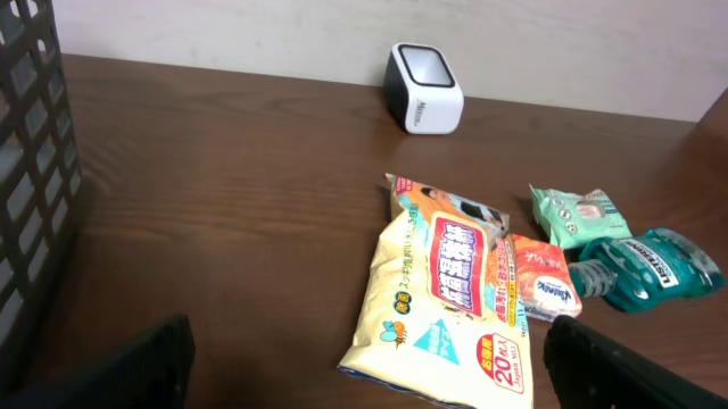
1. What horizontal-and-vertical displacement aligns the gripper with the yellow pack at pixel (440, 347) in m? No need to be exact. Format: JSON Positive means right and up.
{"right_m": 0.05, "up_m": -0.11}
2. With 0.2 m more along my pointing direction, would I still be short of the yellow pack? Format: JSON
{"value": false}
